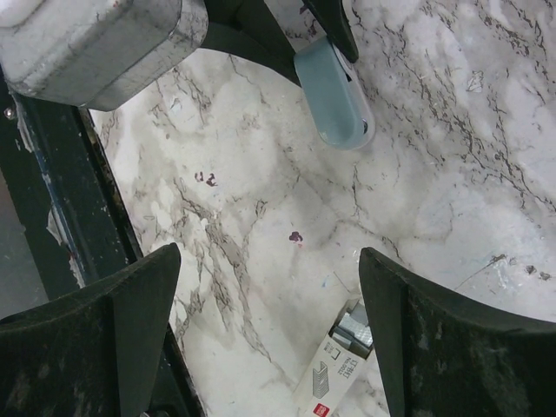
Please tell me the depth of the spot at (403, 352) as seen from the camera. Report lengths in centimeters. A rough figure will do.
about 9 centimeters
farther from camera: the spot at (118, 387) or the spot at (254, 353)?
the spot at (254, 353)
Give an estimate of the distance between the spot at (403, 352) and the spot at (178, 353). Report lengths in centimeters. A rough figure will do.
about 25 centimeters
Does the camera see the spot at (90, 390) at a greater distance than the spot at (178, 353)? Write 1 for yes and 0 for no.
0
